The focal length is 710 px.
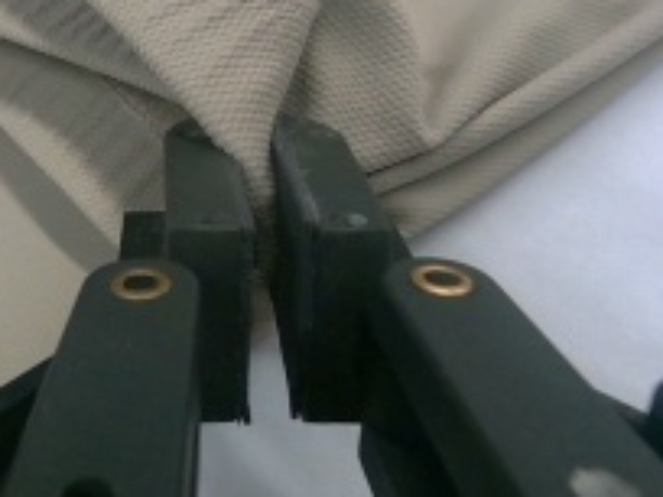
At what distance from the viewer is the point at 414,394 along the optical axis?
6.7 cm

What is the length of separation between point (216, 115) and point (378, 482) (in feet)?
0.165

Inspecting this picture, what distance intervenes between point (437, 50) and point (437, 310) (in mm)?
85

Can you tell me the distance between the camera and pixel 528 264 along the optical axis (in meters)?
0.130

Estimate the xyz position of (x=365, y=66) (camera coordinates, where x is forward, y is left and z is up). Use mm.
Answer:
(113, -5, 29)

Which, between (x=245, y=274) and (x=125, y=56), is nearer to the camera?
(x=245, y=274)

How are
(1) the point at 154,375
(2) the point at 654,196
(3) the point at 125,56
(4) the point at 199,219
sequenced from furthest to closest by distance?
(2) the point at 654,196, (3) the point at 125,56, (4) the point at 199,219, (1) the point at 154,375

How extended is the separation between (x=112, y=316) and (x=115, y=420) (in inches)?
0.57

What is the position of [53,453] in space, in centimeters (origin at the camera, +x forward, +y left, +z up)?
(5.1, 2.1, -1.5)

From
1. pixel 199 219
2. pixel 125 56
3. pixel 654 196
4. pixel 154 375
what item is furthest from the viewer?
pixel 654 196

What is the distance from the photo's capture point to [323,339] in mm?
82

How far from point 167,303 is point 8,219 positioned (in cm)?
6.5

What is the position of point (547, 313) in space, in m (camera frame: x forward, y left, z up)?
(0.126, -0.034, -0.010)

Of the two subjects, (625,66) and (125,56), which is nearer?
(125,56)

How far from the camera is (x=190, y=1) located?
0.317 ft

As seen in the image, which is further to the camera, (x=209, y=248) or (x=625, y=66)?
(x=625, y=66)

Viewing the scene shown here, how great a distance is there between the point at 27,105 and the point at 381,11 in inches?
2.52

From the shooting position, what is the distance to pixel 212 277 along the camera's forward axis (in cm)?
8.0

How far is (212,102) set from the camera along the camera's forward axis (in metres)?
0.095

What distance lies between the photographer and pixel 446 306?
7.2 centimetres

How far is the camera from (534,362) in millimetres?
66

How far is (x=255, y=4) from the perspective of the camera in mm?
99
